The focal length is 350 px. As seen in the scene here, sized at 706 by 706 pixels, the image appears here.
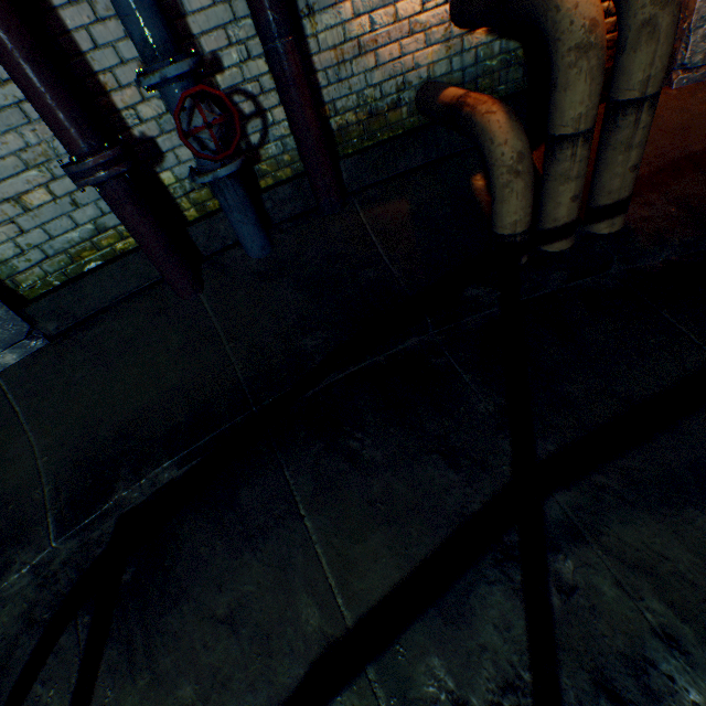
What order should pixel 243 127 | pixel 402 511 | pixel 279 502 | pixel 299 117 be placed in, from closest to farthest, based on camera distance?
pixel 402 511 < pixel 279 502 < pixel 299 117 < pixel 243 127

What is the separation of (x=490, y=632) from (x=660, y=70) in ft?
7.99

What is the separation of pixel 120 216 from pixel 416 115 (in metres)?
2.19

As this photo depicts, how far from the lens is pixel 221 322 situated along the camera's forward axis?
2.44 m

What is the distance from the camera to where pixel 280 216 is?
2.76 metres

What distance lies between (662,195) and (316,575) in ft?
9.64

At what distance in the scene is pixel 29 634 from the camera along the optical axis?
153cm

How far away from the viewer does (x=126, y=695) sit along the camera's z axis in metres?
1.28

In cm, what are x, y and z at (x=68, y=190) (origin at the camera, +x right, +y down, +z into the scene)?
(-178, -102, 221)

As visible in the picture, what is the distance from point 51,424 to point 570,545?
2788 mm

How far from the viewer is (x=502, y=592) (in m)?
1.20

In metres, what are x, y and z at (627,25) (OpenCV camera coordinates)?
(1.21, -1.44, 1.56)

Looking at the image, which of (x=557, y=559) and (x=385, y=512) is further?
(x=385, y=512)

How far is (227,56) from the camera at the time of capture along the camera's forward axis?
2180 millimetres

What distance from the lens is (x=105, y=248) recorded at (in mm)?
2461

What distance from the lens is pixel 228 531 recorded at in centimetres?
161

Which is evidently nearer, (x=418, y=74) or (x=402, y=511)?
(x=402, y=511)

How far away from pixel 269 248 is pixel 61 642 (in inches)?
93.5

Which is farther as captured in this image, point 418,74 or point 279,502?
point 418,74

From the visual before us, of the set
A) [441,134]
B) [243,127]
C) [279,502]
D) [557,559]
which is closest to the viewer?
[557,559]

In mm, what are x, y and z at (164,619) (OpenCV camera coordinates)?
(-760, 1077, 1427)

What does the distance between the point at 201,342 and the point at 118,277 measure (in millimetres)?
792

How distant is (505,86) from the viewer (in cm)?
264
